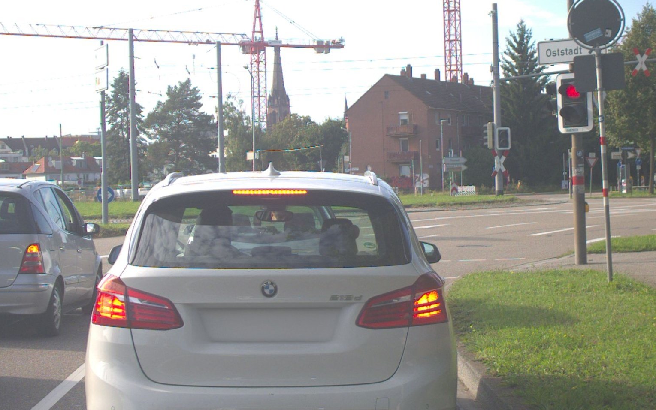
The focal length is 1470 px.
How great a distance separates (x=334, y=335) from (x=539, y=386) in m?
3.52

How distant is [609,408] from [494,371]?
2187 mm

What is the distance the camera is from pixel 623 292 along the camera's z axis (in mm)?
16959

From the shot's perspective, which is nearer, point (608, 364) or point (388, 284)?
point (388, 284)

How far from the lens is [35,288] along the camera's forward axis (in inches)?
546

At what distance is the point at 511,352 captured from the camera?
37.4 feet

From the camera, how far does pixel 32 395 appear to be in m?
10.4

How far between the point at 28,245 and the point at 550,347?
5.20 metres

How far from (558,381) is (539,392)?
0.46m

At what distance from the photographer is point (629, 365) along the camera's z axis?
1054 centimetres

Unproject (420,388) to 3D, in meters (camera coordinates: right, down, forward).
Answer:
(0.41, 0.81, 6.51)

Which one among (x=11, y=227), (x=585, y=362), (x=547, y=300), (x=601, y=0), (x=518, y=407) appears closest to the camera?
(x=518, y=407)

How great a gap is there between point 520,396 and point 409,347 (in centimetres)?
319

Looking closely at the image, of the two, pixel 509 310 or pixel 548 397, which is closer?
pixel 548 397

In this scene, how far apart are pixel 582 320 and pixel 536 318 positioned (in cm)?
44

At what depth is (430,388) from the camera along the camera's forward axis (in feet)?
21.4

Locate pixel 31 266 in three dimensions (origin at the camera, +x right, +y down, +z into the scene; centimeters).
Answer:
(-283, 58, 1396)

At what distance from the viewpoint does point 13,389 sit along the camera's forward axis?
10.9m

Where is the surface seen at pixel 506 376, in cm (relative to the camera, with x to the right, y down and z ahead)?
(125, 119, 1031)

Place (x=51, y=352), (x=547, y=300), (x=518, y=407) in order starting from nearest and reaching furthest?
(x=518, y=407), (x=51, y=352), (x=547, y=300)

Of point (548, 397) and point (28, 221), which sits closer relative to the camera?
point (548, 397)

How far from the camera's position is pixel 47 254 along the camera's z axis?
1404cm

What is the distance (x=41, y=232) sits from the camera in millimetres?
13912
